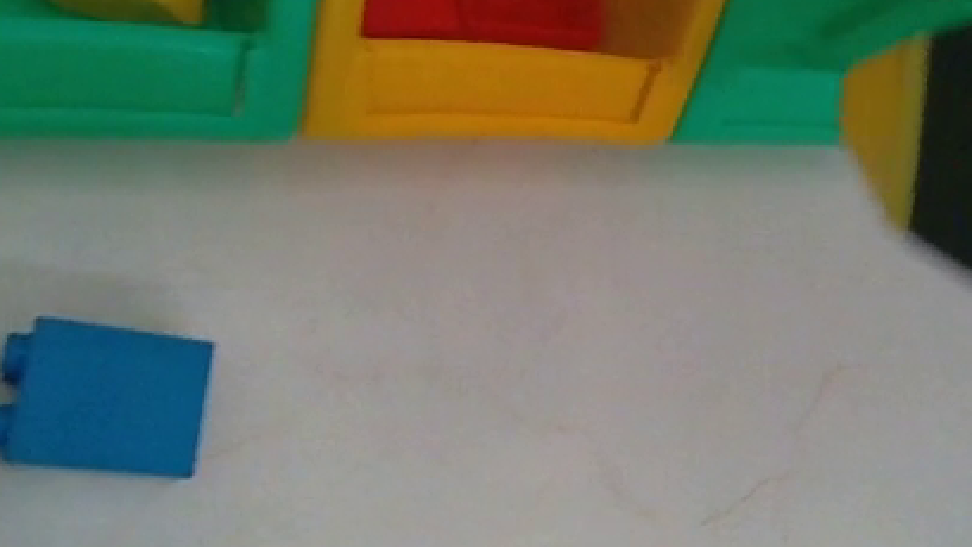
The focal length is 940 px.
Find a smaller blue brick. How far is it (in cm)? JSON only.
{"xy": [108, 398], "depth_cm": 20.5}
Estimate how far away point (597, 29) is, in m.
0.30
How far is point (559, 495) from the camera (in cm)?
29.0
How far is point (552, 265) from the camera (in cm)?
30.7
